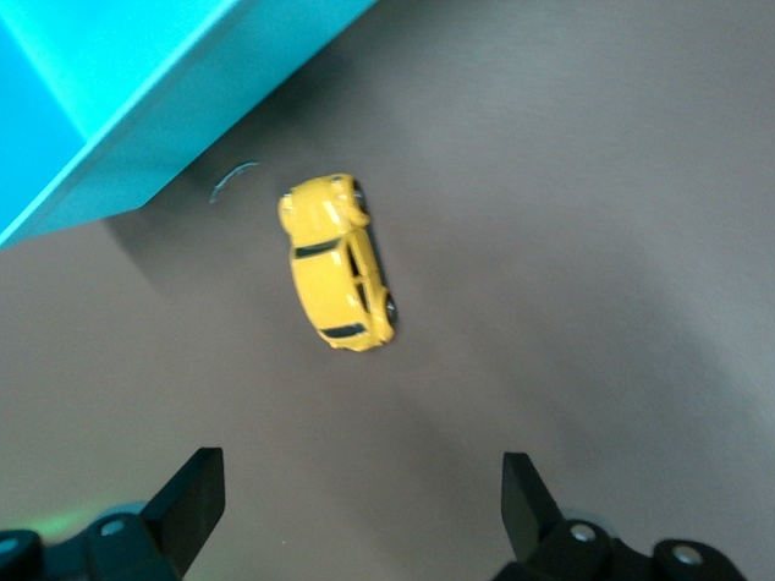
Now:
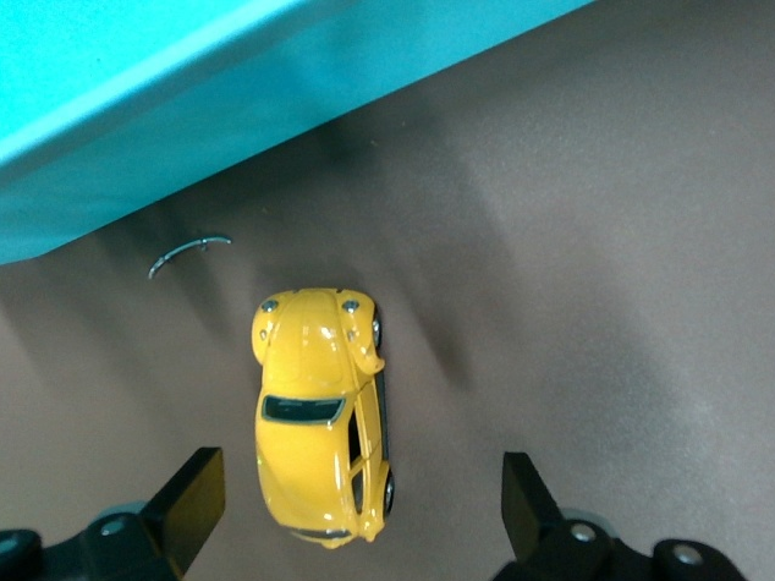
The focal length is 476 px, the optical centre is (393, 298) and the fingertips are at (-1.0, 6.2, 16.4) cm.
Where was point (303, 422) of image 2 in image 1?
[317, 254]
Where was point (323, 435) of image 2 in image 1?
[331, 258]
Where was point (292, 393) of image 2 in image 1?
[310, 241]
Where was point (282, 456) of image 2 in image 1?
[309, 277]
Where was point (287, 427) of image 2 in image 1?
[309, 259]
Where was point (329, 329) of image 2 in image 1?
[325, 198]
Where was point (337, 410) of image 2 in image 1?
[338, 243]
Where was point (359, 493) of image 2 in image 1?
[365, 298]
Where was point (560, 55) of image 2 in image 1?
out of view
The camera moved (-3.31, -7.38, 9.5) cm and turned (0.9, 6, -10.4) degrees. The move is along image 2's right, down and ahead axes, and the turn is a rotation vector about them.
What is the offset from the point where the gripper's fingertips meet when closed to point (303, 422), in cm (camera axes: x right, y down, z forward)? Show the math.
Match in image 1: (317, 254)
Lens distortion: small
Without the rotation = (317, 254) rotated by (-0.9, -6, 10.4) degrees = (274, 243)
Shift in y = 243 - 422 = -179 px
Pixels from centre = 243 - 298 = -55 px
Depth = (focal length · move down - pixels from centre · move ahead) / shift = (476 · (-7.38) - (-55) · 9.5) / (-179) = (-3512.88 - (-522.5)) / (-179) = -2990.38 / (-179) = 16.7 cm
Right of the camera = (x - centre x) · depth / focal length = (303 - 393) · 16.7 / 476 = -3.2 cm
Down from the camera = (y - centre y) · depth / focal length = (422 - 298) · 16.7 / 476 = 4.4 cm
From the fingertips = (right, down, depth) - fingertips = (-3.2, 4.4, 16.7) - (-1.0, 6.2, 16.4) = (-2.2, -1.8, 0.3) cm
Between the fingers? no
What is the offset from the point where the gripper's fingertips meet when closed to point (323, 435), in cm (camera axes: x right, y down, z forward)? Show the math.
Match in image 1: (331, 258)
Lens distortion: small
Without the rotation = (331, 258) rotated by (-0.9, -6, 10.4) degrees = (288, 250)
Shift in y = 250 - 435 = -185 px
Pixels from centre = 250 - 298 = -48 px
Depth = (focal length · move down - pixels from centre · move ahead) / shift = (476 · (-7.38) - (-48) · 9.5) / (-185) = (-3512.88 - (-456)) / (-185) = -3056.88 / (-185) = 16.5 cm
Right of the camera = (x - centre x) · depth / focal length = (323 - 393) · 16.5 / 476 = -2.4 cm
Down from the camera = (y - centre y) · depth / focal length = (435 - 298) · 16.5 / 476 = 4.7 cm
From the fingertips = (right, down, depth) - fingertips = (-2.4, 4.7, 16.5) - (-1.0, 6.2, 16.4) = (-1.4, -1.5, 0.1) cm
Between the fingers? maybe
